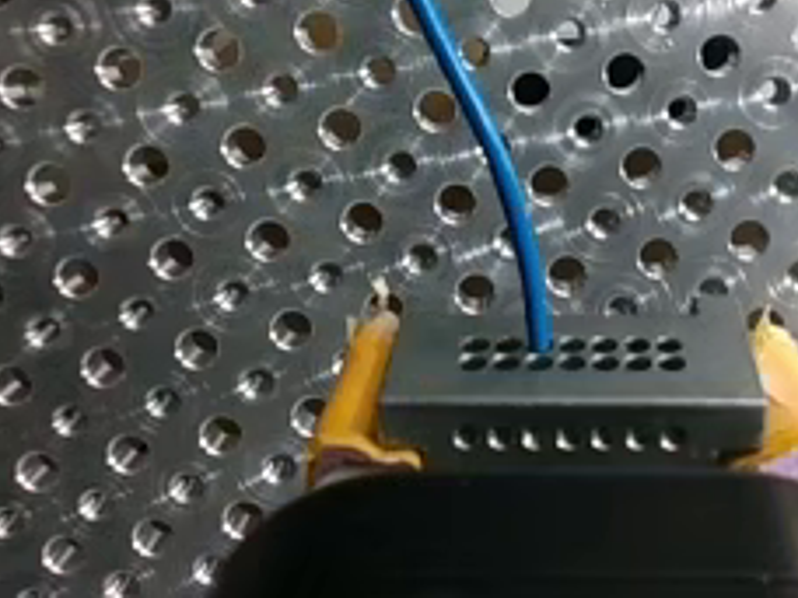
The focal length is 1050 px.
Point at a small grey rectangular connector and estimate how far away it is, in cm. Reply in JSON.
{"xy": [642, 393], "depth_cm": 11.1}
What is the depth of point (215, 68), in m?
0.21
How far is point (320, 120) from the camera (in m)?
0.22
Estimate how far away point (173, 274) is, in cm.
22.1
